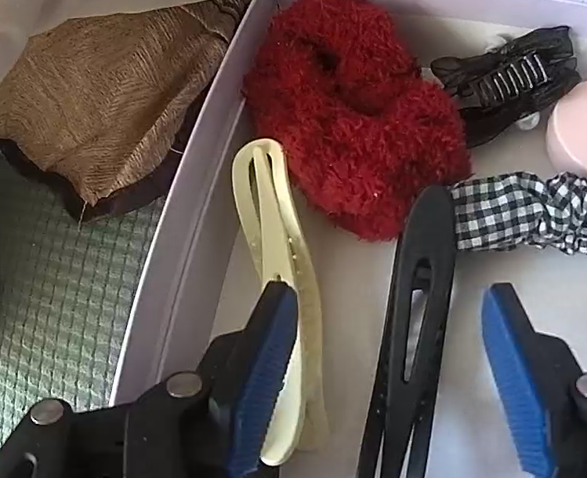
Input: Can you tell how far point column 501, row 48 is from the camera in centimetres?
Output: About 18.0 centimetres
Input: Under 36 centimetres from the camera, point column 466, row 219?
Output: Yes
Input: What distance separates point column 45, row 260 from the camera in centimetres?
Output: About 22.6 centimetres
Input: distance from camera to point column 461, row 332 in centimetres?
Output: About 17.6 centimetres
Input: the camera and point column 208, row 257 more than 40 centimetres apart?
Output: No
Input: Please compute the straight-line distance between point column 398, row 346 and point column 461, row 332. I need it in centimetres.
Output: About 3.3 centimetres
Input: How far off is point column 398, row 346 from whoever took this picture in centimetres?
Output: About 15.9 centimetres
